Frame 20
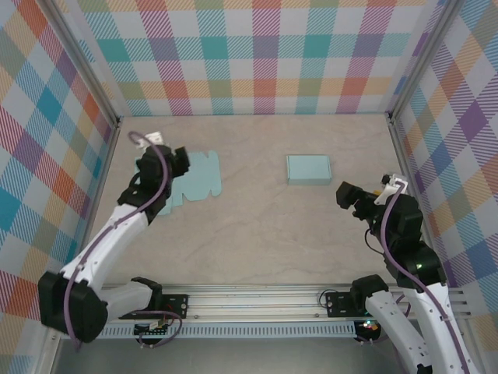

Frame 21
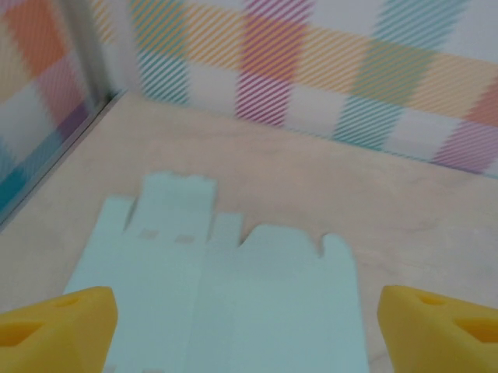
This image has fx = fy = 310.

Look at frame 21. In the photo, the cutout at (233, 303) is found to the left of the gripper.
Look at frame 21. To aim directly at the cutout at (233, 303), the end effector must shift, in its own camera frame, down.
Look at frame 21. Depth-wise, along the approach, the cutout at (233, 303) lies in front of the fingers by seven inches.
